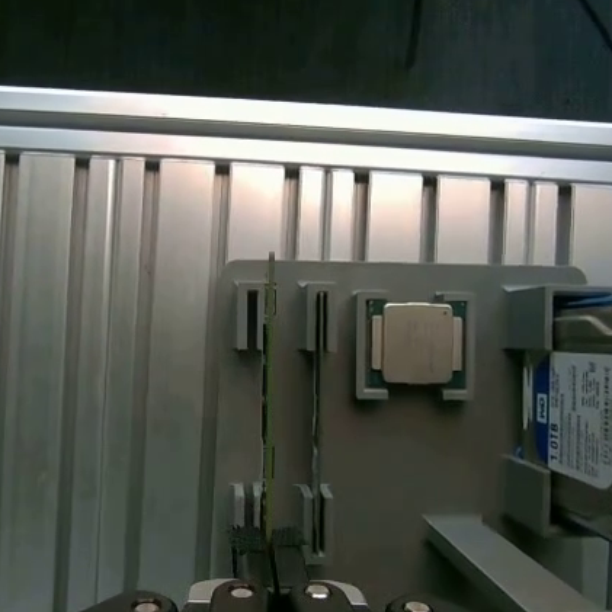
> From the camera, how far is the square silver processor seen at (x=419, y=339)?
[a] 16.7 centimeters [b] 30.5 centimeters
b
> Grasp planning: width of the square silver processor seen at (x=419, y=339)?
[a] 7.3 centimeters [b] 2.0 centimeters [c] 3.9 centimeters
c
